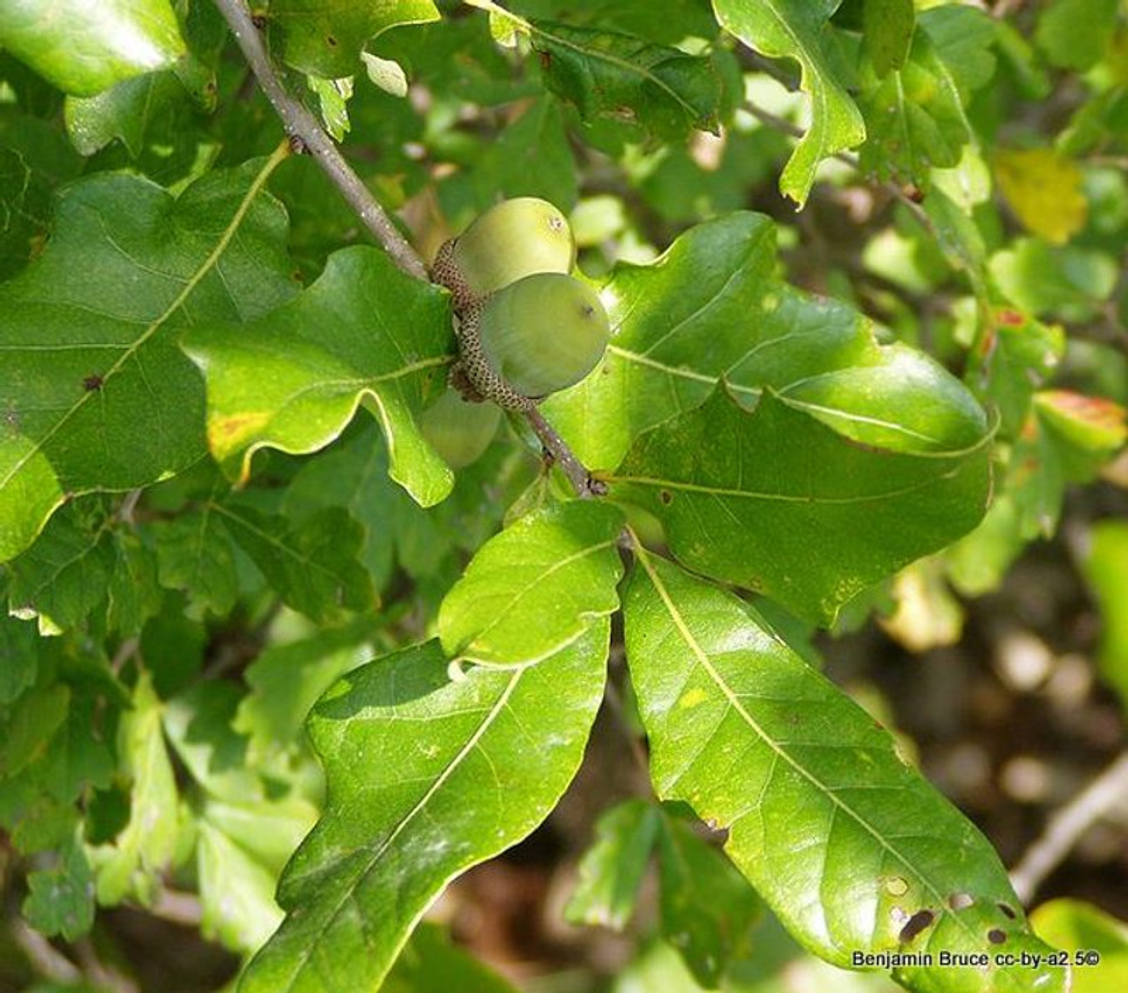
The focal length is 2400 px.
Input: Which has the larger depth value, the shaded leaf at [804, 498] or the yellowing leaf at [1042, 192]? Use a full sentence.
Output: Of the shaded leaf at [804, 498] and the yellowing leaf at [1042, 192], the more remote from the camera is the yellowing leaf.
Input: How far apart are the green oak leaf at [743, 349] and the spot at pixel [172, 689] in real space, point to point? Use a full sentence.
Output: Measured in 3D, the distance from the green oak leaf at [743, 349] to the spot at pixel [172, 689] is 13.6 cm.
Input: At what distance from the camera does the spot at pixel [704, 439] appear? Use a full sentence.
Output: From the viewpoint of this photo, the spot at pixel [704, 439] is 24.9 cm away.
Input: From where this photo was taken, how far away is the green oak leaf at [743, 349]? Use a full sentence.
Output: The z-distance from the camera to the green oak leaf at [743, 349] is 26.8 cm.
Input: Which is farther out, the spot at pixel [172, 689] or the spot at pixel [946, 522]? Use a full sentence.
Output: Of the spot at pixel [172, 689] and the spot at pixel [946, 522], the more remote from the camera is the spot at pixel [172, 689].
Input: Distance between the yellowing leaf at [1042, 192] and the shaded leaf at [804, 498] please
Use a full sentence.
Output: The Euclidean distance from the yellowing leaf at [1042, 192] to the shaded leaf at [804, 498] measures 18.7 cm.
